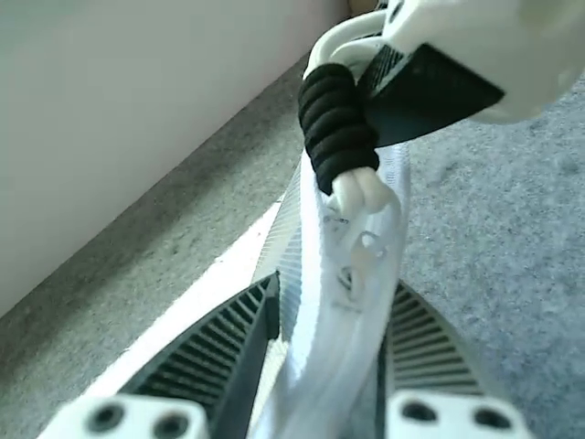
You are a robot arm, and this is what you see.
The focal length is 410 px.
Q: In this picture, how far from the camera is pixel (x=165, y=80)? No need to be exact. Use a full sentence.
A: From where the picture was taken, pixel (x=165, y=80) is about 496 mm away.
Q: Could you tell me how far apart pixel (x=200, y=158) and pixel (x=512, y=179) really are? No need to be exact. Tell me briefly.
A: Between pixel (x=200, y=158) and pixel (x=512, y=179), the distance is 354 mm.
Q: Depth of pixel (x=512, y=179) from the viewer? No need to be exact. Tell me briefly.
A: Pixel (x=512, y=179) sits 311 mm from the camera.
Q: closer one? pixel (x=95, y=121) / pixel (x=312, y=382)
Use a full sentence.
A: In the comparison between pixel (x=95, y=121) and pixel (x=312, y=382), the closer to the camera is pixel (x=312, y=382).
